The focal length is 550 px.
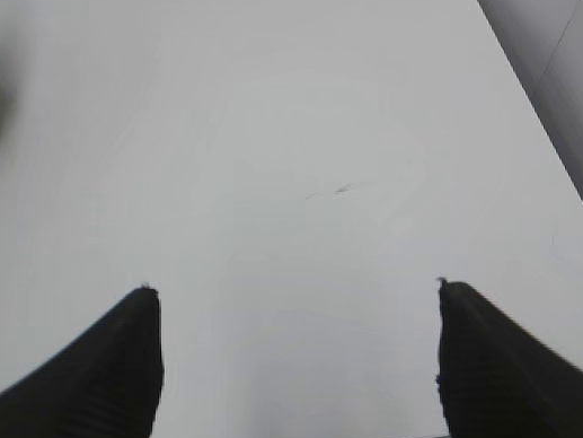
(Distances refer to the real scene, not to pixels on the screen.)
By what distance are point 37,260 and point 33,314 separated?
3.7 cm

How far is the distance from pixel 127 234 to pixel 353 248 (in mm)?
146

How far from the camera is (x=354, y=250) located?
0.350 meters

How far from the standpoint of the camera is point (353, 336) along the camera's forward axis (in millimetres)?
319

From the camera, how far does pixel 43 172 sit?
39.1 centimetres

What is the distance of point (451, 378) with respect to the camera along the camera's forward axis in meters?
0.110

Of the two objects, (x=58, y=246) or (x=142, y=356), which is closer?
(x=142, y=356)

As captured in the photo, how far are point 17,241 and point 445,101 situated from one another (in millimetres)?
316

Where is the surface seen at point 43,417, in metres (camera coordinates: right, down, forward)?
(-0.032, 0.026, 0.074)

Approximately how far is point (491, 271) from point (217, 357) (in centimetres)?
17.3

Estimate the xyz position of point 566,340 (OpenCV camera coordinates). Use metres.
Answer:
(0.157, 0.069, 0.314)

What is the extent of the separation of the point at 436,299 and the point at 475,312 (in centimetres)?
23.5

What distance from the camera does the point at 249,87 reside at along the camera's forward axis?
433 mm

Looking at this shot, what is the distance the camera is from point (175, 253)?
1.156ft

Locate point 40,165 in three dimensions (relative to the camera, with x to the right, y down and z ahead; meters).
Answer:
(-0.175, -0.037, 0.395)

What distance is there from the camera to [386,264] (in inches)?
13.53

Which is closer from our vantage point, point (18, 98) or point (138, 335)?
point (138, 335)

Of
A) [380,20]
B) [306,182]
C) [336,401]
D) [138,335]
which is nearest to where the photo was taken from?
[138,335]

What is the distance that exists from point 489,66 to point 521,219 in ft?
0.484

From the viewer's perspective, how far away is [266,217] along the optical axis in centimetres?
36.6

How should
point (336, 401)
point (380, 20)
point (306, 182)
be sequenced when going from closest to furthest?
point (336, 401)
point (306, 182)
point (380, 20)

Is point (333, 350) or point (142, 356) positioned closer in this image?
point (142, 356)

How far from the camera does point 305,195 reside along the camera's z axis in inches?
14.75
